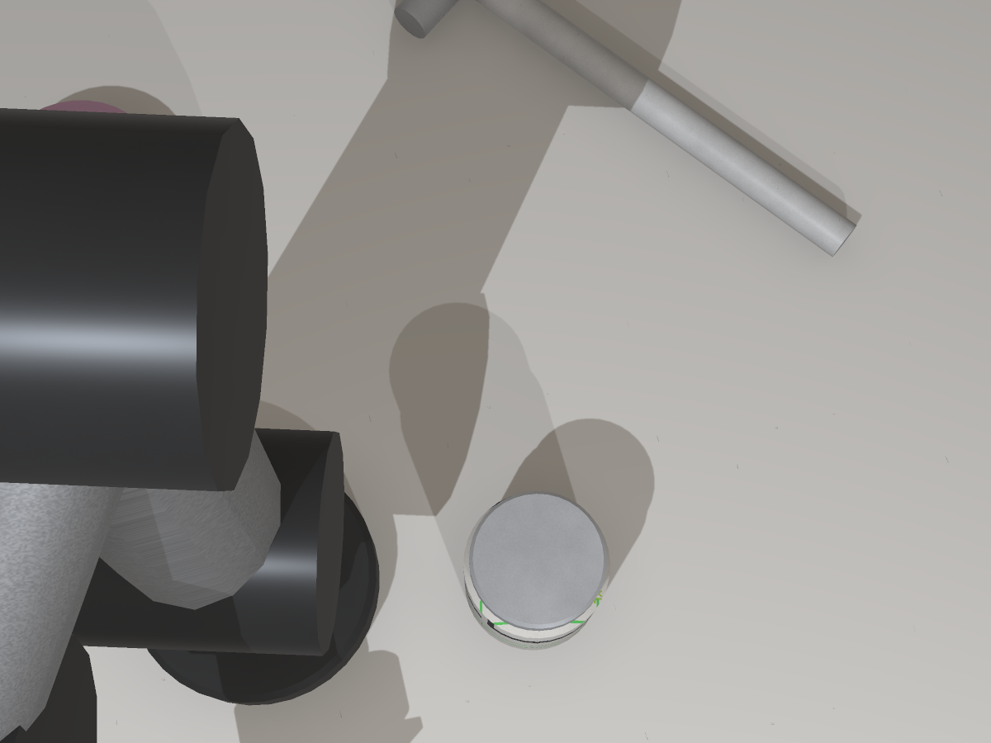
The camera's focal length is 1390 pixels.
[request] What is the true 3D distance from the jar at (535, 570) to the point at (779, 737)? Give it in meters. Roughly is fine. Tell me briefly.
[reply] Best guess: 0.19 metres.
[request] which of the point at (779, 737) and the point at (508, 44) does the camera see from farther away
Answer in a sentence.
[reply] The point at (508, 44) is further away.
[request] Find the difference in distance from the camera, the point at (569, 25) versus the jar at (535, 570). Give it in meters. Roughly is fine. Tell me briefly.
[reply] Just about 0.17 metres.
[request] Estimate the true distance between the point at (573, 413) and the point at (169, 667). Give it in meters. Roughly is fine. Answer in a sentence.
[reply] The distance is about 0.28 metres.
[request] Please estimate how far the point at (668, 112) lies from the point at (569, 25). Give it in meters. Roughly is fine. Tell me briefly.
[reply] Best guess: 0.09 metres.
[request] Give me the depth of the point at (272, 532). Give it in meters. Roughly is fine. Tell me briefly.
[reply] About 0.62 metres.
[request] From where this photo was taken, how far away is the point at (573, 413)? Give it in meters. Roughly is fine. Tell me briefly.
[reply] 0.86 metres, roughly.
